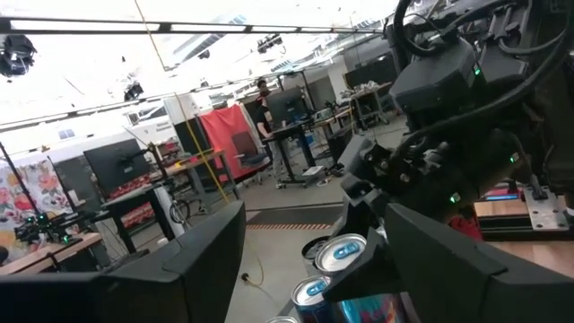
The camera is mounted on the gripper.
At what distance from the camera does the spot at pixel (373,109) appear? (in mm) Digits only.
5512

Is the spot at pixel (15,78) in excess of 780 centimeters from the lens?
no

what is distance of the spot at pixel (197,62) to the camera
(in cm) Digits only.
504.7

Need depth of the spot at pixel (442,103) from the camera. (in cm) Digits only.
21.6

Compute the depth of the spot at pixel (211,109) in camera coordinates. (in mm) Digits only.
5303

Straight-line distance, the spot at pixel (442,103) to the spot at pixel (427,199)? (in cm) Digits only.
7.7

